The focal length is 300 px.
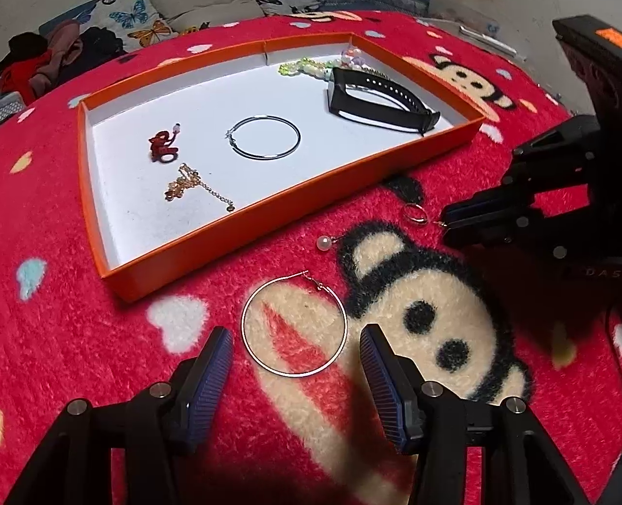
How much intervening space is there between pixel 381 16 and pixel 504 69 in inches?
9.96

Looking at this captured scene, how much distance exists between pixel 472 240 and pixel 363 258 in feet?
0.218

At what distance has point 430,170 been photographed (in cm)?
20.6

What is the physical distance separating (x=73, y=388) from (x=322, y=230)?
161 mm

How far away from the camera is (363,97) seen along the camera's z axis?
245mm

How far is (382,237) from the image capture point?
0.165m

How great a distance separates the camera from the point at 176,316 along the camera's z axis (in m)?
0.131

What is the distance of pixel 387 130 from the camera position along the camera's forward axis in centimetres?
22.1

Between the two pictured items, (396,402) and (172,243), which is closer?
(396,402)

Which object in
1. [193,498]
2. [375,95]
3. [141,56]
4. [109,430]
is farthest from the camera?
[141,56]

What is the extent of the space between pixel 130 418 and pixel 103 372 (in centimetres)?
7.4

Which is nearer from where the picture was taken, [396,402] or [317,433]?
[396,402]

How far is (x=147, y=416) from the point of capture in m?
0.062

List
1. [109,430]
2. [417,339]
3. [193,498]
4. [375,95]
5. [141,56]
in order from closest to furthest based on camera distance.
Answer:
[109,430], [193,498], [417,339], [375,95], [141,56]

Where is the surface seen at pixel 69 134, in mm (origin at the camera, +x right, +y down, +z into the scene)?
(-230, -115, 201)

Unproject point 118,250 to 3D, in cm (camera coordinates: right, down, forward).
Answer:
(-10.7, -0.1, 14.2)

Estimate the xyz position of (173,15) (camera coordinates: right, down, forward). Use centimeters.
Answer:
(-71.4, -127.7, 109.5)

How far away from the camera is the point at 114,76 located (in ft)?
0.857

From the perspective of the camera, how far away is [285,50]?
25.8cm

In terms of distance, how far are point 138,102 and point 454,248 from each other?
0.909 feet

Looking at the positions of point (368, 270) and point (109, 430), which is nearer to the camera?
point (109, 430)

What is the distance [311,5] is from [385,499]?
2.143m

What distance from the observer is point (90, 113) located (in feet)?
0.607
